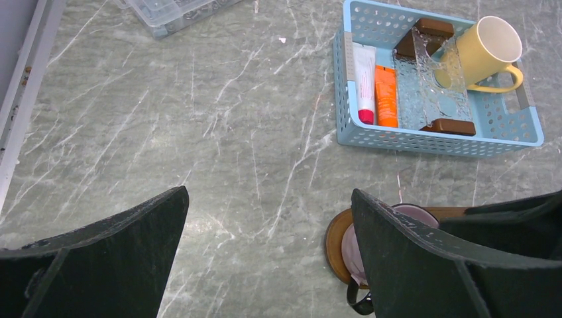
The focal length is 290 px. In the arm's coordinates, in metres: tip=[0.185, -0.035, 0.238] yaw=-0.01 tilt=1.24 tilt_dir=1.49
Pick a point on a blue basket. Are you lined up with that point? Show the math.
Blue basket: at (377, 22)
Where the gripper would land, going straight down: (234, 235)
Error right in the image ~ 0.197 m
Error up in the image ~ 0.328 m
Image right, in the arm's axes = (cos(yaw), sin(yaw)) = (cos(-0.01), sin(-0.01)) = (1.000, -0.010)
Image up, in the arm's axes = (-sin(yaw), cos(yaw)) = (0.010, 1.000)
Move = error right * image right + error up * image up = 0.197 * (1.000, -0.010) + 0.328 * (0.010, 1.000) = (0.200, 0.326) m
Target = tip + move = (0.185, -0.035) + (0.200, 0.326) = (0.385, 0.291) m
Length of the move = sqrt(0.200**2 + 0.326**2) = 0.382 m
Lined up (within 0.02 m)? 0.382 >= 0.02, so no
